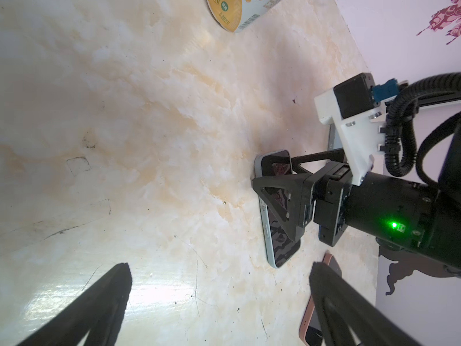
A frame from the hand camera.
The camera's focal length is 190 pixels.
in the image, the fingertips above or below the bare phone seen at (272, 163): below
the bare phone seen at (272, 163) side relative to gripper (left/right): right
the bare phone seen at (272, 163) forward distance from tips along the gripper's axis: 17.7 centimetres
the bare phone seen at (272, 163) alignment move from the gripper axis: 7.5 centimetres to the right, then 3.0 centimetres down
